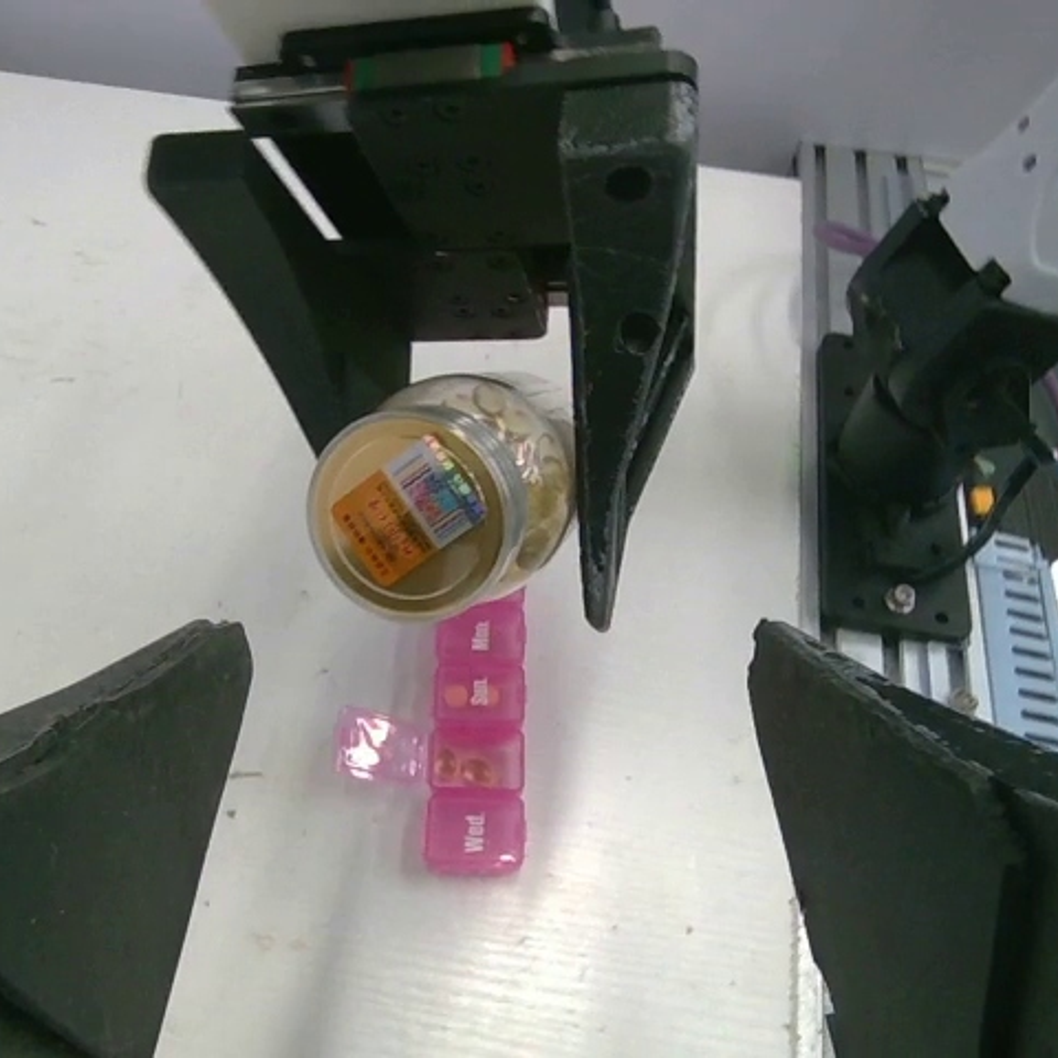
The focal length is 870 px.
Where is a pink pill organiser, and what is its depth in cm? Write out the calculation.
Position in the image: (463, 754)
Edge pixels: (338, 733), (521, 733)
Apparent size = 521 - 338 = 183 px
Actual size: about 7.6 cm
Depth = focal length * actual size / apparent size = 870 * 7.6 / 183 = 36.1 cm
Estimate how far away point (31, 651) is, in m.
0.396
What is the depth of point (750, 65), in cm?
60.4
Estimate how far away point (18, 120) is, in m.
0.627
